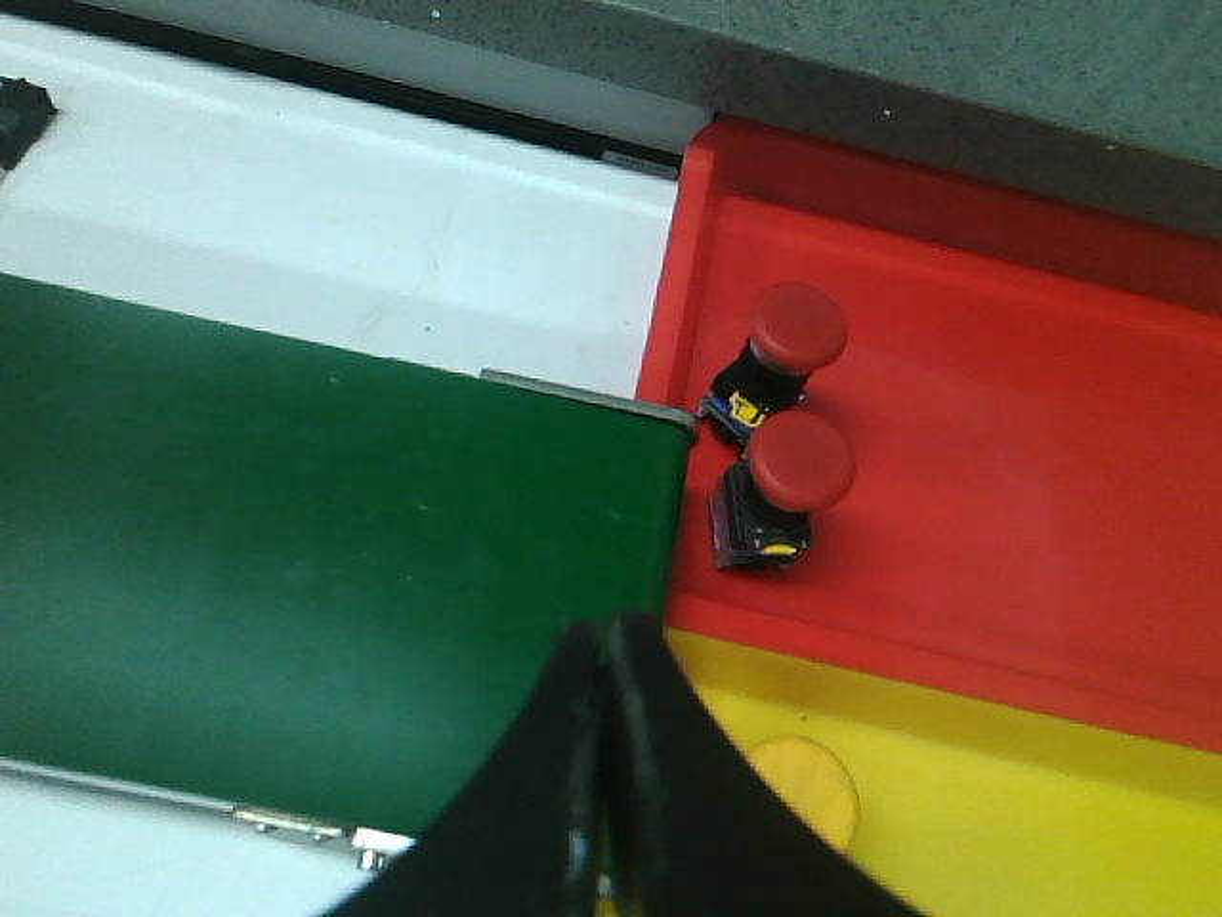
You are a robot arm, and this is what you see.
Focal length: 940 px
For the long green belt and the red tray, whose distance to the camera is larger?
red tray
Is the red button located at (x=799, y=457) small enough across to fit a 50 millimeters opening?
Yes
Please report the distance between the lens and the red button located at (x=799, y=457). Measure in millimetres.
321
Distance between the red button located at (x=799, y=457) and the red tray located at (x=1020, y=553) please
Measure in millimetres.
144
